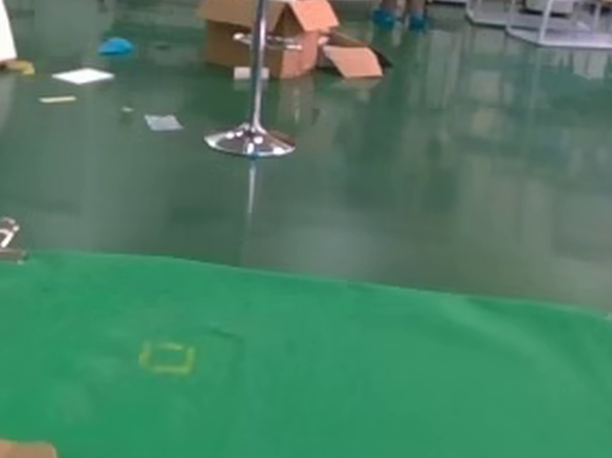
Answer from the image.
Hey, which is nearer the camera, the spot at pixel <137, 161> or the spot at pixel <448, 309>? spot at pixel <448, 309>
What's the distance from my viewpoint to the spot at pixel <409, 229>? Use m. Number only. 2.77
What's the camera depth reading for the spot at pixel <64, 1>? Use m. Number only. 5.21
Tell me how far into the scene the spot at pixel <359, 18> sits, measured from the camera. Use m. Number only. 5.26
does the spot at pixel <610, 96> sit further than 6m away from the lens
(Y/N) N
